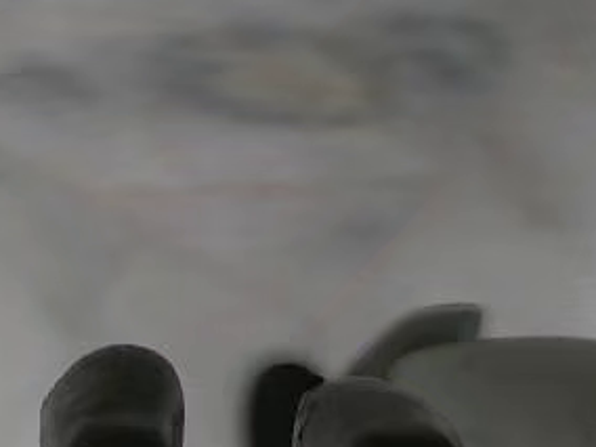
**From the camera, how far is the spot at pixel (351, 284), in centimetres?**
approx. 62.1 cm

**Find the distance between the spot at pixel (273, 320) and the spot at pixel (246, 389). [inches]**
approx. 2.1 in

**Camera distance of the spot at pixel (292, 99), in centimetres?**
approx. 62.2 cm

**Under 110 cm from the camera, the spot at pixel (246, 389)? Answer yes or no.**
yes

